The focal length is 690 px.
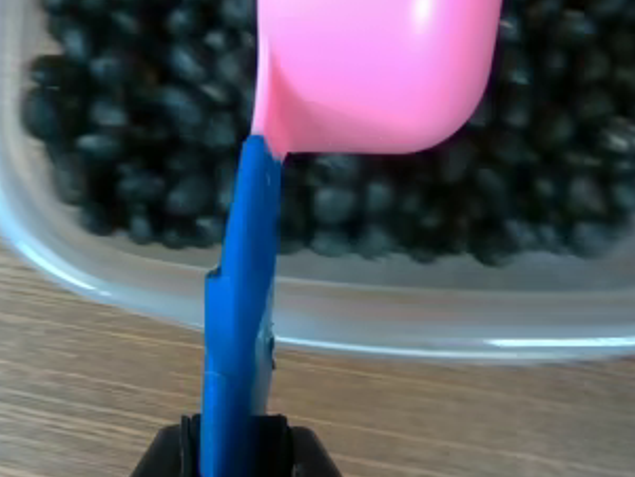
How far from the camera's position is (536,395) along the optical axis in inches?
7.90

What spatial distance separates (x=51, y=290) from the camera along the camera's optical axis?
0.198m

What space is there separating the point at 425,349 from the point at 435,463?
0.086 meters

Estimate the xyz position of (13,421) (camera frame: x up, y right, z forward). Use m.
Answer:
(-0.056, -0.093, 0.202)

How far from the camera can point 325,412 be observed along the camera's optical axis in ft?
0.660

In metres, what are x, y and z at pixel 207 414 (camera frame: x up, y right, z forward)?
(-0.020, -0.013, 0.078)

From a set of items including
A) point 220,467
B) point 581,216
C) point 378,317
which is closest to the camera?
point 220,467

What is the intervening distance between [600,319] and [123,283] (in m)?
0.084

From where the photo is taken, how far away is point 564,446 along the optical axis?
20.2 centimetres

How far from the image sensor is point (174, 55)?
0.142 m

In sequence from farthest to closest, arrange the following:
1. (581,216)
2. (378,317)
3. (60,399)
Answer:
(60,399), (581,216), (378,317)

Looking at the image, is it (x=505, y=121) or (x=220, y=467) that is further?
(x=505, y=121)

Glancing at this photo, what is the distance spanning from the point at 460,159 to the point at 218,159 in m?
0.055

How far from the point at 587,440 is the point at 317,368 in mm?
77

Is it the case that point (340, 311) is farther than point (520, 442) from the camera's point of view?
No

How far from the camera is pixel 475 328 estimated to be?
0.123 m

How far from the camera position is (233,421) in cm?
7.8

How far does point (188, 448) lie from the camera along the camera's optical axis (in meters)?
0.083

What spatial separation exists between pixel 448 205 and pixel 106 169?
7.5 centimetres

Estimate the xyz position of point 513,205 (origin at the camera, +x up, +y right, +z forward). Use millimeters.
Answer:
(7, 43, 159)

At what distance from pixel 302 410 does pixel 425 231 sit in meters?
0.074

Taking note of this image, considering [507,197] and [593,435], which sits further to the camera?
[593,435]

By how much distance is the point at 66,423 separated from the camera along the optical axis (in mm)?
202
